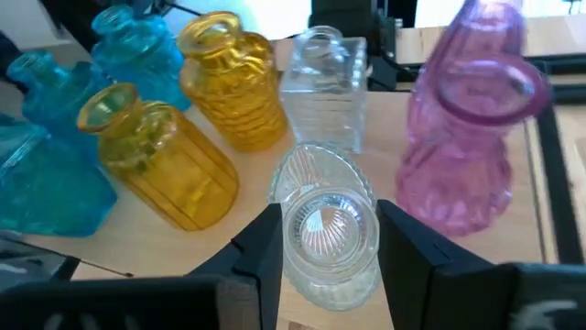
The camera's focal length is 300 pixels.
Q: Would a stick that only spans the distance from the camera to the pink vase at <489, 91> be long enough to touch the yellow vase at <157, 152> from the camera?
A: no
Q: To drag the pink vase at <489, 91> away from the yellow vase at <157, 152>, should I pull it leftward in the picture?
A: no
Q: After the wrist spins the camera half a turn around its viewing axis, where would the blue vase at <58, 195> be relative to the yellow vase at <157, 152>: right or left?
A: right
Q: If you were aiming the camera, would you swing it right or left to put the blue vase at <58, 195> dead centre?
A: left
